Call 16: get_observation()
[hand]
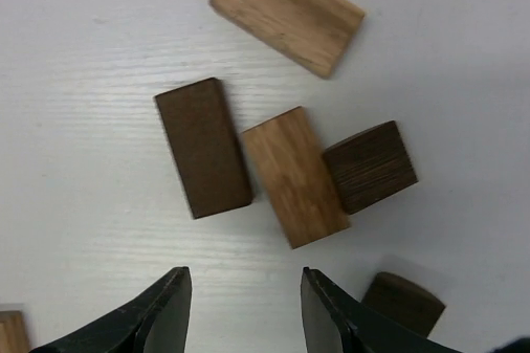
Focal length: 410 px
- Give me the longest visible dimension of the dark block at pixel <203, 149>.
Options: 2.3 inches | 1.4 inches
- 2.3 inches
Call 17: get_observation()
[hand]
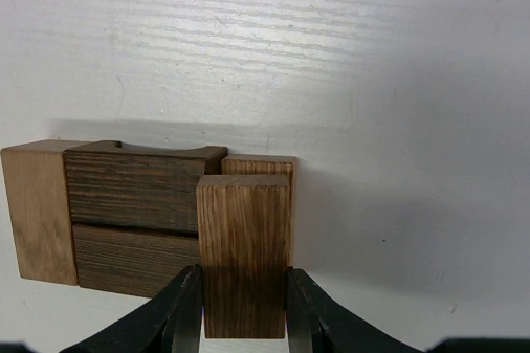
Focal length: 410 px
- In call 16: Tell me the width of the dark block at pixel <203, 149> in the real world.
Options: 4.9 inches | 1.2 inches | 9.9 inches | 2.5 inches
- 1.2 inches
